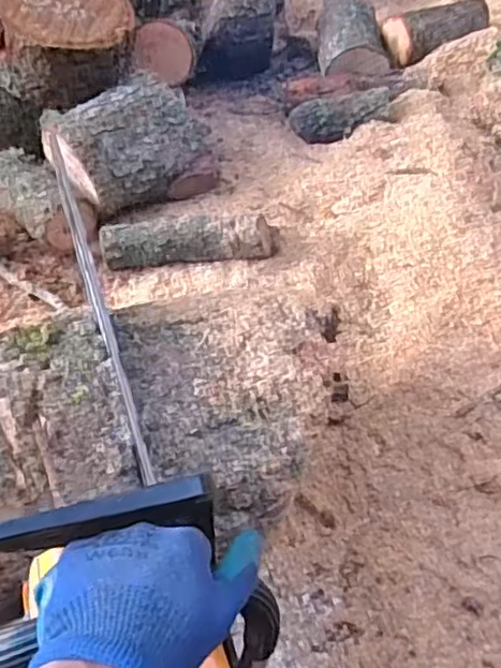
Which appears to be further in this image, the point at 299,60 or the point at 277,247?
the point at 299,60

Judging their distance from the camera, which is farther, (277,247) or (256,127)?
(256,127)

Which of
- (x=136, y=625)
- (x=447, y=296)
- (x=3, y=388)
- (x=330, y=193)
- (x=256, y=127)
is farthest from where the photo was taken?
(x=256, y=127)

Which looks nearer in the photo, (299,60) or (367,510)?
(367,510)

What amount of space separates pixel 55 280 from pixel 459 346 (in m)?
0.679

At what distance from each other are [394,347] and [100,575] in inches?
28.37

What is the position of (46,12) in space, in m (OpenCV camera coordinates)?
(-0.366, -0.577, 1.145)

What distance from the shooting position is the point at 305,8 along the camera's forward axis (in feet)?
5.536

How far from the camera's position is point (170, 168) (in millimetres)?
1162

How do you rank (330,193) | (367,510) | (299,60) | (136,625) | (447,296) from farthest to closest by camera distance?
(299,60) > (330,193) > (447,296) > (367,510) > (136,625)

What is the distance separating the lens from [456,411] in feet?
3.090

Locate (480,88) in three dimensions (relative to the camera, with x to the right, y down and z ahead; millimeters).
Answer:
(488, -522, 1373)

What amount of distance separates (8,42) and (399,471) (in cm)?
95.2

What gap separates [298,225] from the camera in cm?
118.4

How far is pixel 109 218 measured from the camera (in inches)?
46.22

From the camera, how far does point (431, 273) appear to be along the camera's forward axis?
1078 millimetres

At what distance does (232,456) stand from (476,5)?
1267 millimetres

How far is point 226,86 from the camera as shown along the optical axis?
1549mm

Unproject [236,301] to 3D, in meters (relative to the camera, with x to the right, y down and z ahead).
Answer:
(-0.015, -0.036, 0.727)

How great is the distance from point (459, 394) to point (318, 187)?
0.488m

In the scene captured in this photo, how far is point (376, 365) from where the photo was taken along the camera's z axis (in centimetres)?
102.0

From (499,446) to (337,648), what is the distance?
1.136 ft

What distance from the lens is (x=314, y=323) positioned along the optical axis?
720 millimetres
